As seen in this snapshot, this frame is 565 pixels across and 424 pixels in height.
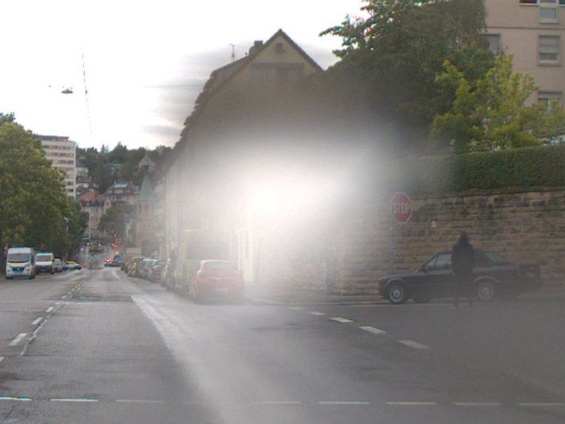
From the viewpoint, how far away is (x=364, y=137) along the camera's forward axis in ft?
136

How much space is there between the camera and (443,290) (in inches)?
1280

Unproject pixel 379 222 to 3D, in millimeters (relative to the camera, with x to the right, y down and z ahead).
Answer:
(3113, 321, 39694)

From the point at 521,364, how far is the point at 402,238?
2298cm

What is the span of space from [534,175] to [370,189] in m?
5.77

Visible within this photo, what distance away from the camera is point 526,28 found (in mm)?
66858

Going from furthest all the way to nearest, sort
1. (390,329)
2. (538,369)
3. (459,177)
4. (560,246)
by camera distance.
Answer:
(459,177) → (560,246) → (390,329) → (538,369)

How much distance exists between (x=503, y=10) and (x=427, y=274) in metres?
36.9

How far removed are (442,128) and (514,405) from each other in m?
27.5

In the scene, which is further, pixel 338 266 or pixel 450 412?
pixel 338 266

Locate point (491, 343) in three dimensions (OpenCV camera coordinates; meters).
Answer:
(3.35, 2.03, 19.82)

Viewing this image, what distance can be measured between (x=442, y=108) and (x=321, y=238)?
24.1 ft

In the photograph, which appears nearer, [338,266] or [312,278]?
[338,266]

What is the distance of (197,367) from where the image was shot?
16.2m

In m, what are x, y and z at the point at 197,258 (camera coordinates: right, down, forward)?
(-3.23, 1.71, 45.66)

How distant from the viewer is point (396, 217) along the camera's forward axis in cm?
3654

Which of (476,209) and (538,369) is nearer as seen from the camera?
(538,369)

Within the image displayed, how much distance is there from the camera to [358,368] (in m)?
16.6

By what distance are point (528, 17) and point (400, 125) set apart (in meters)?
27.0

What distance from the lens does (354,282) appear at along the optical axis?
131 ft

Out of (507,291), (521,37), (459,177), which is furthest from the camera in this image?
(521,37)

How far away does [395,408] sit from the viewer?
12.5 meters

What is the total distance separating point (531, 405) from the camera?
41.8 ft
